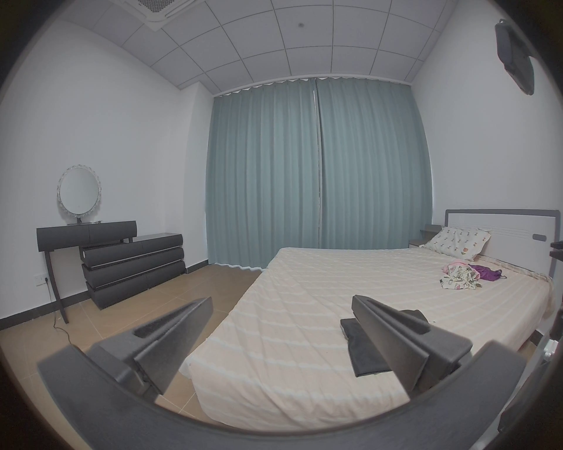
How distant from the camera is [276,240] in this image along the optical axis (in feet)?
6.727

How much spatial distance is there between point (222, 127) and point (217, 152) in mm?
437

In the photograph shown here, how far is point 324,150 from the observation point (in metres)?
1.822

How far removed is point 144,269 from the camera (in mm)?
1220

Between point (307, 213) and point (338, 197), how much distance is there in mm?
448

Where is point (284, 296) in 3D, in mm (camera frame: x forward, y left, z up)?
(639, -15, -318)

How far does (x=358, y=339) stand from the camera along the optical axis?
34.1 centimetres

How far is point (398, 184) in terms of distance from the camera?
1656mm

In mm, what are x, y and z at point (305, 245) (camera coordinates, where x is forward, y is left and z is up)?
(1940, -312, -269)

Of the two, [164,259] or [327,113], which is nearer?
[164,259]

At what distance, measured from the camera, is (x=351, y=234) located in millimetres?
1829

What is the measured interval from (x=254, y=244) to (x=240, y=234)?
0.261 m

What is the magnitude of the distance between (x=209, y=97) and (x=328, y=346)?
3.287m

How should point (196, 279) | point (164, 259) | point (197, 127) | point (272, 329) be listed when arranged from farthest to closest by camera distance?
point (197, 127) → point (196, 279) → point (164, 259) → point (272, 329)

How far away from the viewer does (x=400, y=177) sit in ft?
5.381

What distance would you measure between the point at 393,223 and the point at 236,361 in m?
2.153

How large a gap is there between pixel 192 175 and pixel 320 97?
2.159 meters

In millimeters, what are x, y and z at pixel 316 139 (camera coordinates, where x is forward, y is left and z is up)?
(1830, -466, 1144)

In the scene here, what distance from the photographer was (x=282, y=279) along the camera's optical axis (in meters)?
0.825

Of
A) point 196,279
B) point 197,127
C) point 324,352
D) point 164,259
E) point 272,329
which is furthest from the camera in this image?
point 197,127

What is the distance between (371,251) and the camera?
1413mm

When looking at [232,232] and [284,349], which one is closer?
[284,349]
